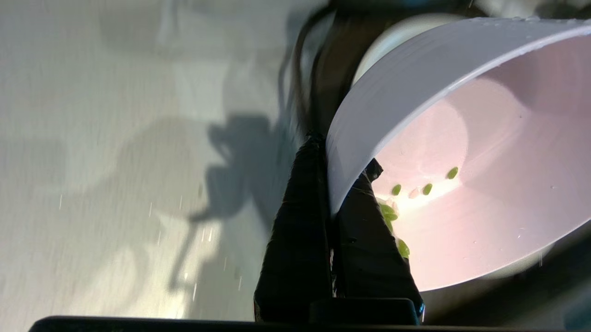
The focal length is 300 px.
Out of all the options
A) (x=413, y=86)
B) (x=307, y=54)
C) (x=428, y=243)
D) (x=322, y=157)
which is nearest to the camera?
(x=413, y=86)

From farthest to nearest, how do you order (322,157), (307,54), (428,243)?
(307,54) → (428,243) → (322,157)

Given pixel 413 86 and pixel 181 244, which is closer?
pixel 413 86

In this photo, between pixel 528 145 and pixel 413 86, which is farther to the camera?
pixel 528 145

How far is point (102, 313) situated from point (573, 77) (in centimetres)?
41.1

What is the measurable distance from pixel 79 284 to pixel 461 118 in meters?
0.37

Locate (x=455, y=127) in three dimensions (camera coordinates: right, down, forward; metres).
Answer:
(0.081, -0.021, 0.153)

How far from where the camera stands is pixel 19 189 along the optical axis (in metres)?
0.30

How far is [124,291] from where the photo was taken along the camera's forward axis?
1.032 feet

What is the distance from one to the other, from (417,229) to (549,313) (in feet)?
0.94

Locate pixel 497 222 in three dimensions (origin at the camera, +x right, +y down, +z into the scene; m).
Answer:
(0.108, 0.029, 0.159)

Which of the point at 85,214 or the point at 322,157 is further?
the point at 85,214

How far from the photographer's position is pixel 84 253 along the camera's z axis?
0.30m

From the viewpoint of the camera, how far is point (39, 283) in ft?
0.99

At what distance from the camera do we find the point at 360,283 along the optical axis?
0.07 metres

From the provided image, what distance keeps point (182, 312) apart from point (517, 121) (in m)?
0.36

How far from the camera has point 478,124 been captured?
0.15 m

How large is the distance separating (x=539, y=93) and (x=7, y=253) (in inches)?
17.87

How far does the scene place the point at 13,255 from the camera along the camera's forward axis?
0.996 ft

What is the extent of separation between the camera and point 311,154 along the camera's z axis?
0.398ft

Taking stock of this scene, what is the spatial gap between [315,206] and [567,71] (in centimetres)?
11.7

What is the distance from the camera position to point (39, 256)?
1.000 feet

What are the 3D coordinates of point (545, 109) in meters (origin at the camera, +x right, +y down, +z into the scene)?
(0.113, -0.027, 0.135)
